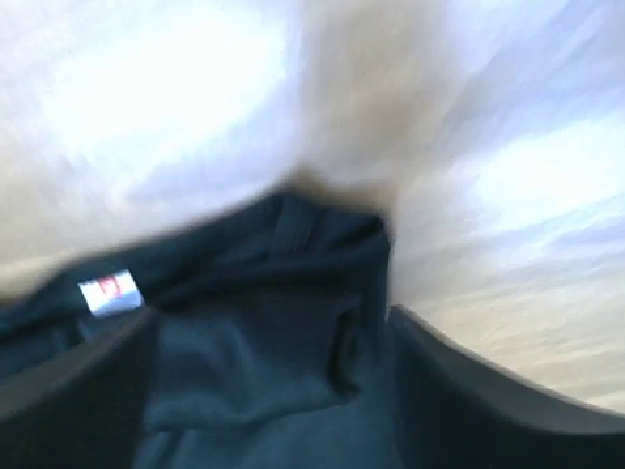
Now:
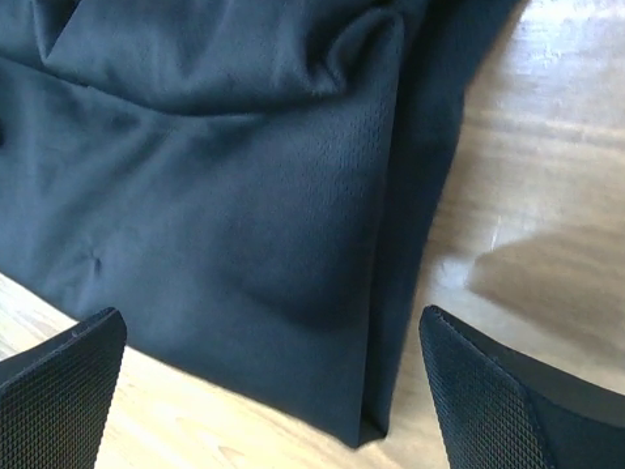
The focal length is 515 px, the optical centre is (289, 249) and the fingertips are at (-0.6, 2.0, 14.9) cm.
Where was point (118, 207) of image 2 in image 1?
out of view
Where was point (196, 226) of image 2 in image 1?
out of view
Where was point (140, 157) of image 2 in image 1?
[172, 446]
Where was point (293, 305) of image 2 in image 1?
out of view
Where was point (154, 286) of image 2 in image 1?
out of view
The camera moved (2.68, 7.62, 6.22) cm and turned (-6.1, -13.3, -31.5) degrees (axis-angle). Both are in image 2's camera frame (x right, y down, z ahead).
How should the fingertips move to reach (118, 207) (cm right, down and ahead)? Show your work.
Match in image 1: out of view, so can't triangulate
Estimated depth ≈ 20.6 cm
Right of the camera = (x - centre x) · depth / focal length = (118 - 289) · 20.6 / 515 = -6.8 cm
Down from the camera = (y - centre y) · depth / focal length = (207 - 249) · 20.6 / 515 = -1.7 cm
Offset = (right, down, depth) - fingertips = (-6.8, -1.7, 20.6) - (-0.6, 2.0, 14.9) = (-6.2, -3.7, 5.7) cm
Would the fingertips close on that exact spot? no
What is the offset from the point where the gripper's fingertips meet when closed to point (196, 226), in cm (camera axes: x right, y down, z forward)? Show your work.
Match in image 1: out of view, so can't triangulate
Estimated depth ≈ 16.9 cm
Right of the camera = (x - centre x) · depth / focal length = (196 - 289) · 16.9 / 515 = -3.1 cm
Down from the camera = (y - centre y) · depth / focal length = (226 - 249) · 16.9 / 515 = -0.8 cm
Offset = (right, down, depth) - fingertips = (-3.1, -0.8, 16.9) - (-0.6, 2.0, 14.9) = (-2.5, -2.8, 2.0) cm
Would the fingertips close on that exact spot? no
